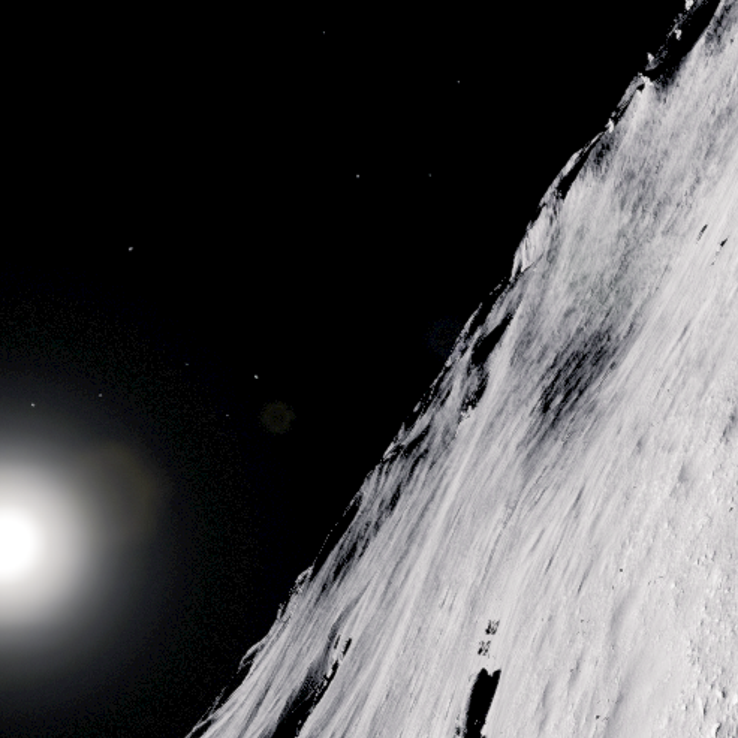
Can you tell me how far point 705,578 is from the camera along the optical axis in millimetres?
4900

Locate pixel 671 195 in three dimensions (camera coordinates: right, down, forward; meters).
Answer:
(30.53, -17.43, 50.25)

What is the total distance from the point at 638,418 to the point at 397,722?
88.0 ft

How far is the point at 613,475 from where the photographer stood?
451 inches

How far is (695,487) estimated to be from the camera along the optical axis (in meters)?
6.39

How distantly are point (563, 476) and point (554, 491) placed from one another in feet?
2.28

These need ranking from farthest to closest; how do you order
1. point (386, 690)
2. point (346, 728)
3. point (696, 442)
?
point (346, 728), point (386, 690), point (696, 442)

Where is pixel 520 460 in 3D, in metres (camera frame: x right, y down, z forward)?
(9.83, 6.01, 31.41)

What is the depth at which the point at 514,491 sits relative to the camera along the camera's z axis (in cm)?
2739

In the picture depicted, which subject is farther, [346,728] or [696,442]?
[346,728]

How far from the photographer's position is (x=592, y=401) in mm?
24733

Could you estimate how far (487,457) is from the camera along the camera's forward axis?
160ft

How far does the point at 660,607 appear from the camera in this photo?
549 cm

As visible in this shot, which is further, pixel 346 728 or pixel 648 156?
pixel 648 156

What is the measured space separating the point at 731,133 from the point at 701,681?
48245 millimetres

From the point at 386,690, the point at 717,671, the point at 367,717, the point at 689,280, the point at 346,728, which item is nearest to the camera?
the point at 717,671

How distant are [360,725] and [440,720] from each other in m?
27.2

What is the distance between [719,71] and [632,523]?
69.9 meters

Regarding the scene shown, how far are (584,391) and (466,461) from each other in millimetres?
50363

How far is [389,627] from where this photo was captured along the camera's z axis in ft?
199

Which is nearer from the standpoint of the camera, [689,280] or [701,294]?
[701,294]

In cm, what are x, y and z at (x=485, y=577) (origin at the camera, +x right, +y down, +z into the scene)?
(571, 1023, 2338)

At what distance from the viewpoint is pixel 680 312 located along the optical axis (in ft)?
57.1
